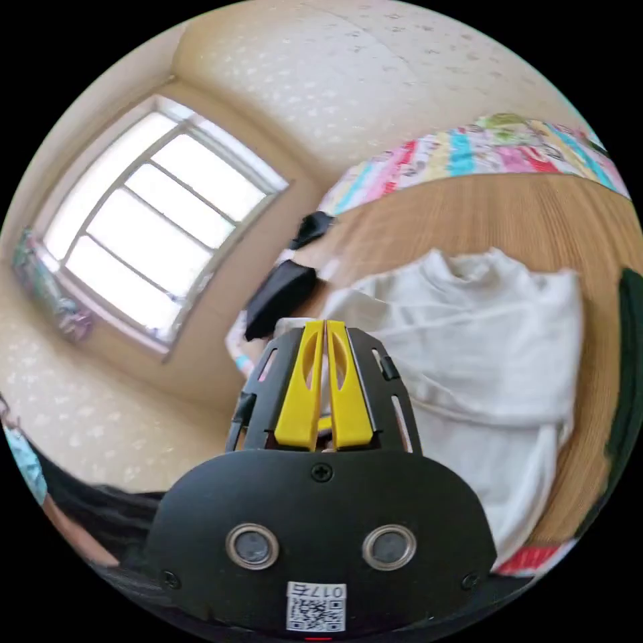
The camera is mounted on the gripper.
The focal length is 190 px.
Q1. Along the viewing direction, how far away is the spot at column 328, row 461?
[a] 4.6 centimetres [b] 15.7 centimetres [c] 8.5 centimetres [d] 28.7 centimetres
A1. a

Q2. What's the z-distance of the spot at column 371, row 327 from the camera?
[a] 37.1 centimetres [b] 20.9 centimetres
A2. a

